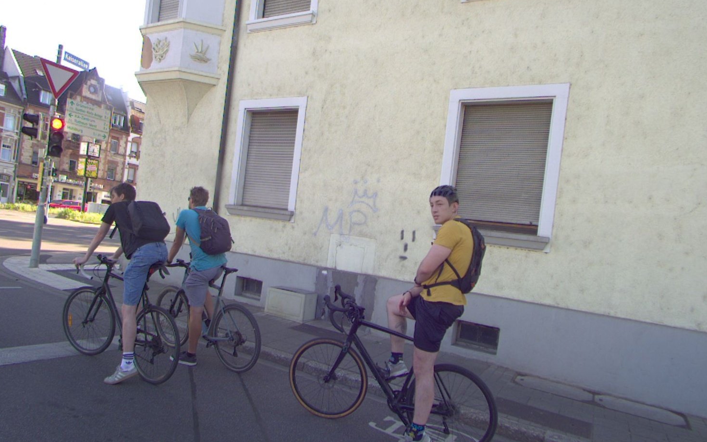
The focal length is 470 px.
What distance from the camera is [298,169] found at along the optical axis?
8.11 meters

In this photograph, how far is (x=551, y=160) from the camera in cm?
632

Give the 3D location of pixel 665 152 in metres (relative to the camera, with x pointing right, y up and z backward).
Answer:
(3.61, 0.76, -5.79)

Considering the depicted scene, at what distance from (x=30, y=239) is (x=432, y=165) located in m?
15.2

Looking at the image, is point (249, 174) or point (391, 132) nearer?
point (391, 132)

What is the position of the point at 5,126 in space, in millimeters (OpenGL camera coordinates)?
(-39101, 10231, -51070)

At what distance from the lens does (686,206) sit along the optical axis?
5.65 meters

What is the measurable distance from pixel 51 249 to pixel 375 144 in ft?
38.9

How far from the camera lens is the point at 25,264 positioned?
32.9 ft

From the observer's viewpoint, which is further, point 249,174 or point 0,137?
point 0,137

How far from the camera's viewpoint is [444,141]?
6.98m

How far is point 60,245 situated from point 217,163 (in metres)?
9.90

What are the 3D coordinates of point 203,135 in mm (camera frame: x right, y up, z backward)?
(-2973, 1631, -9245)

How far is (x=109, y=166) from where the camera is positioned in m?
62.8

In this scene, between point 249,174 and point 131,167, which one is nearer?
point 249,174

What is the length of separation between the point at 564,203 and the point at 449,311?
137 inches

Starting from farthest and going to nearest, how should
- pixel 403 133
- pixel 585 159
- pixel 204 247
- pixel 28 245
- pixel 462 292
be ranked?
pixel 28 245 > pixel 403 133 > pixel 585 159 > pixel 204 247 > pixel 462 292

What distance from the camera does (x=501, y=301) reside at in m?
6.35

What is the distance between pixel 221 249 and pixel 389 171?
3275 millimetres

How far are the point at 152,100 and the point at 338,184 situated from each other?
201 inches

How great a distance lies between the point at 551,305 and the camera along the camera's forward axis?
6175 mm

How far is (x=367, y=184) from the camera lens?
7.52 m

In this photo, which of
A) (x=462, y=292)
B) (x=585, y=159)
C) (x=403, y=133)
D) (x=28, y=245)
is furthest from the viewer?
(x=28, y=245)
